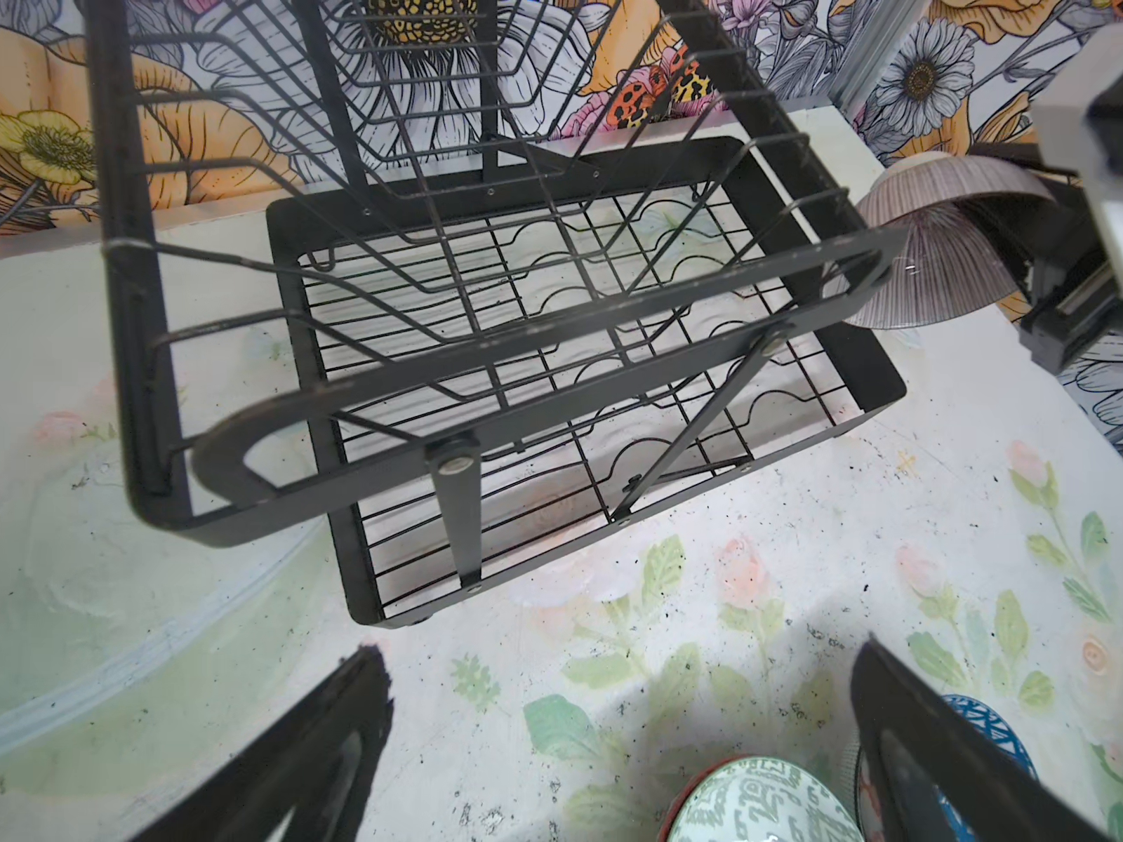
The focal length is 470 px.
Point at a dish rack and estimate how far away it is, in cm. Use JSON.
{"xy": [562, 313], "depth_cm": 9.3}
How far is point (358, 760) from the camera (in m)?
0.08
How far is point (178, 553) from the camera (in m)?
0.29
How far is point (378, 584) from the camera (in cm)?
30.7
